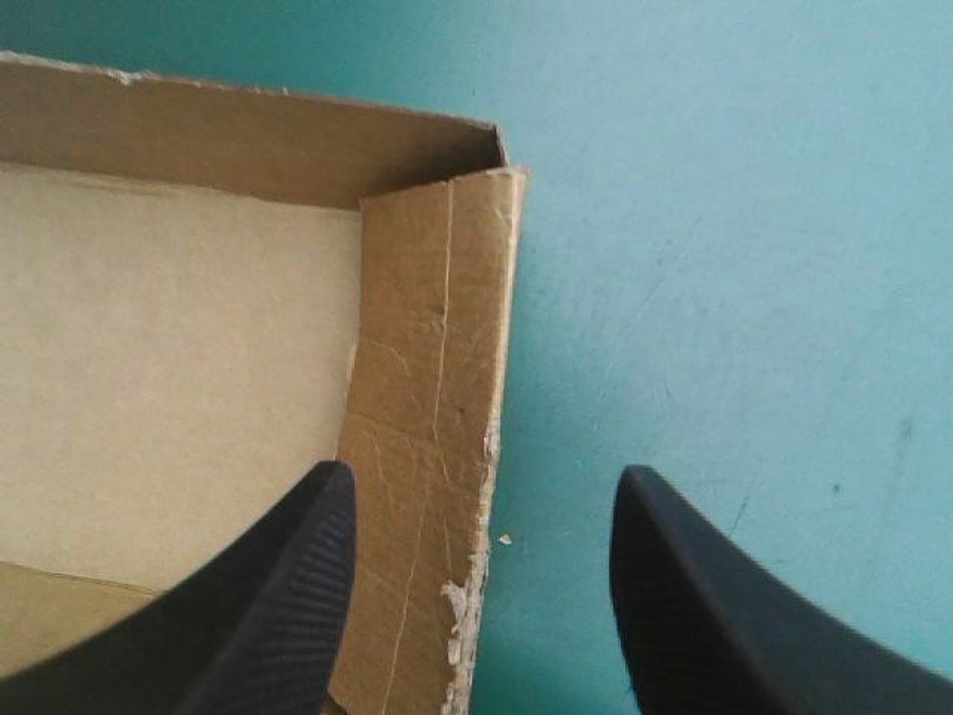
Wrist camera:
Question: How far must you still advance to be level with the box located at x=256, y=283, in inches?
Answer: 7.5 in forward.

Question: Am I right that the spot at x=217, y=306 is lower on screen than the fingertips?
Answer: No.

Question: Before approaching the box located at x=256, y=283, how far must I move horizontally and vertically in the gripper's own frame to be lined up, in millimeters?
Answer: 93 mm to the left and 21 mm down.

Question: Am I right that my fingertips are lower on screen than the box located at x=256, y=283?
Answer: Yes.

